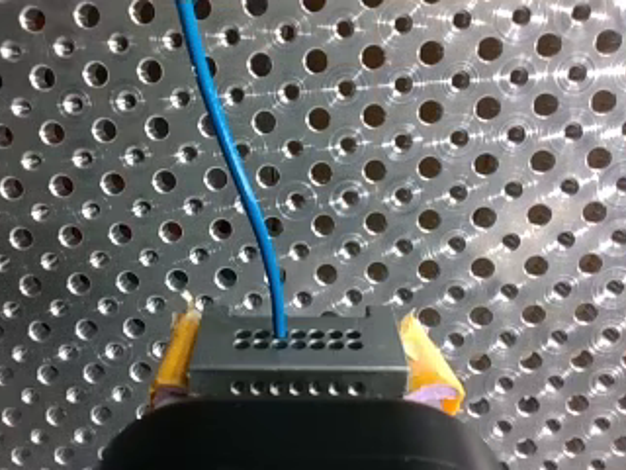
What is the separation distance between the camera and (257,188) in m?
0.224

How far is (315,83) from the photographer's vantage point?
21.4 centimetres

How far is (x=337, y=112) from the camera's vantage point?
8.53 inches

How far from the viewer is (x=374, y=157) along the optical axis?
22.0cm

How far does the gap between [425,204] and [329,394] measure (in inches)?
5.01

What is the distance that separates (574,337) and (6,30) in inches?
9.58

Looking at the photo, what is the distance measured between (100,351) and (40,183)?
73 mm

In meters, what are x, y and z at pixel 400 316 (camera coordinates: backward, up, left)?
(-0.236, -0.033, -0.035)

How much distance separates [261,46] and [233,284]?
92 millimetres

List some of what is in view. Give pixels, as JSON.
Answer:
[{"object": "blue cable", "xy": [239, 177]}]

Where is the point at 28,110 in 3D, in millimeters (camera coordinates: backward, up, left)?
(-221, 47, 108)

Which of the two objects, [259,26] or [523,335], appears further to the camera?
[523,335]

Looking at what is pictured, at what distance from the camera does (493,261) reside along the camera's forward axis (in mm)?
230

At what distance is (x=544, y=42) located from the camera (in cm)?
21.1

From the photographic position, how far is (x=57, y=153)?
22.2 cm

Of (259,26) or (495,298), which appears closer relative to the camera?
(259,26)

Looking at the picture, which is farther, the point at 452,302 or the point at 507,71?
the point at 452,302

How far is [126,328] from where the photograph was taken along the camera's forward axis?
0.241m
